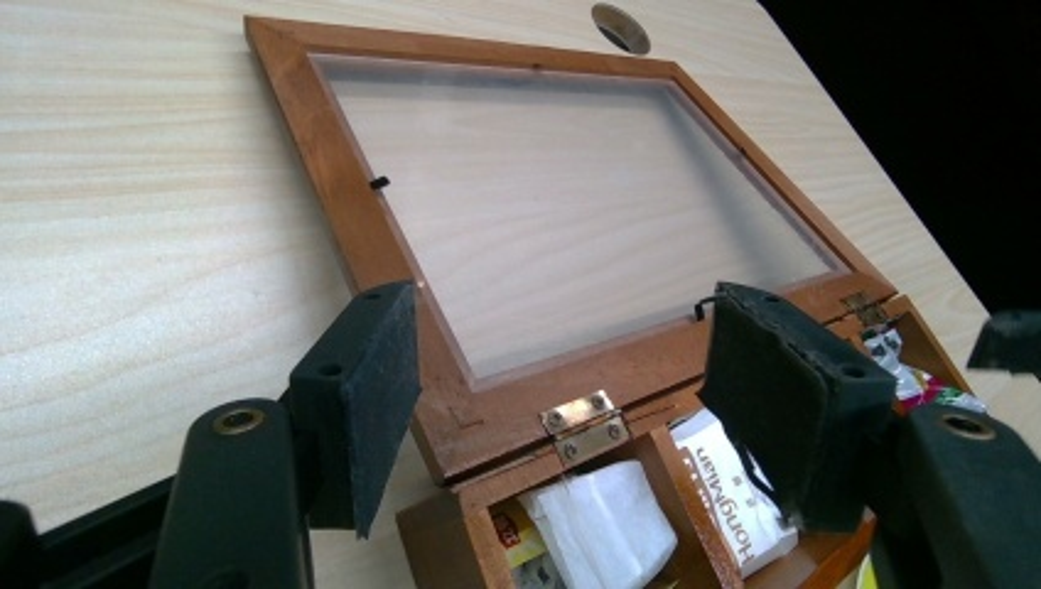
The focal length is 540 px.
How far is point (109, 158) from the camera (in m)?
0.171
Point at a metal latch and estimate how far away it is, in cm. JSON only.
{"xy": [583, 423], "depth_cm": 14.7}
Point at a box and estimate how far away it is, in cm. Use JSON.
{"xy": [543, 182], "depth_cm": 26.0}
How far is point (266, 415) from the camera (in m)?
0.067
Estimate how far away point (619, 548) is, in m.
0.139
